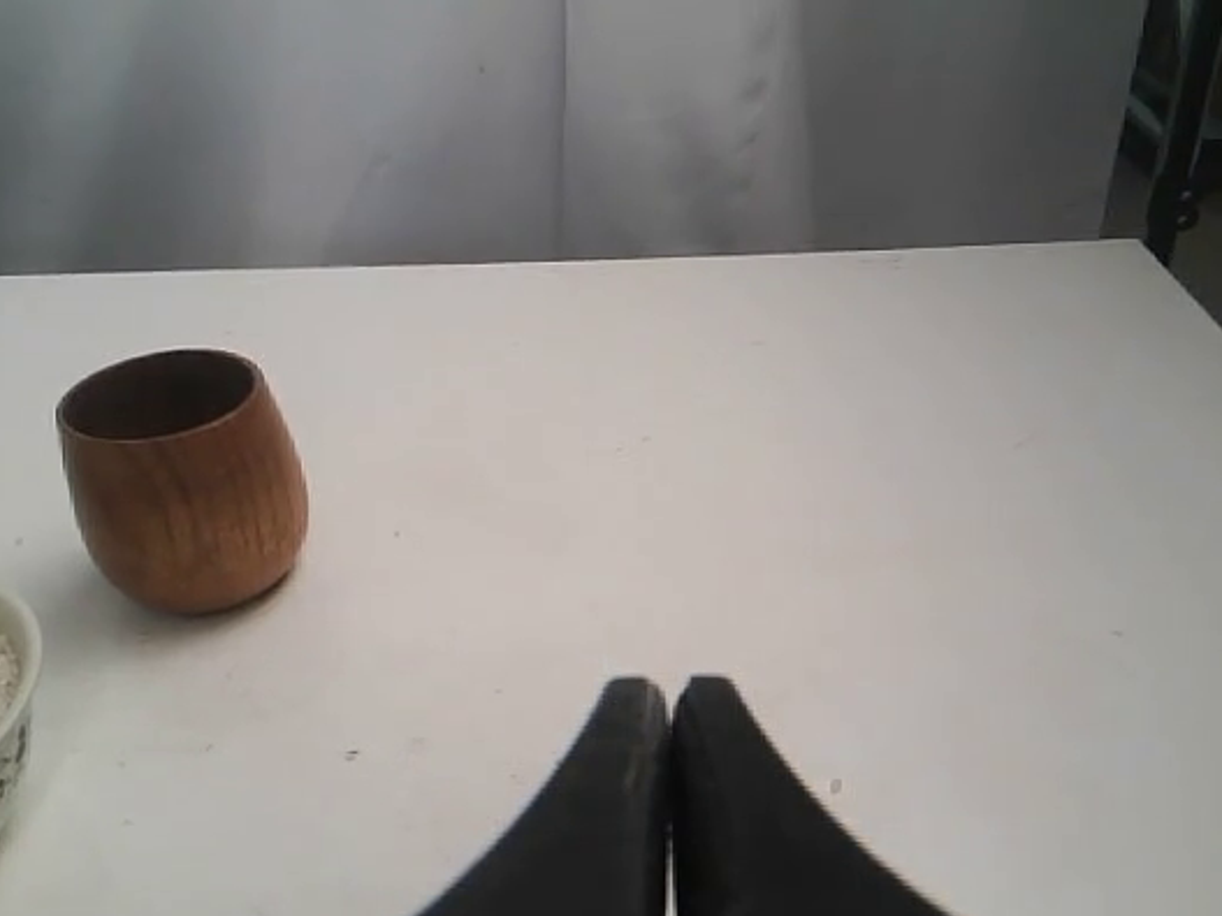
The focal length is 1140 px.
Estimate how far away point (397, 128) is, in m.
0.84
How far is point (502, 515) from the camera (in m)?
0.47
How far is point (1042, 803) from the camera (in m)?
0.35
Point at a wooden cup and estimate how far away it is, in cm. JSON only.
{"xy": [177, 446], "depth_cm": 37.8}
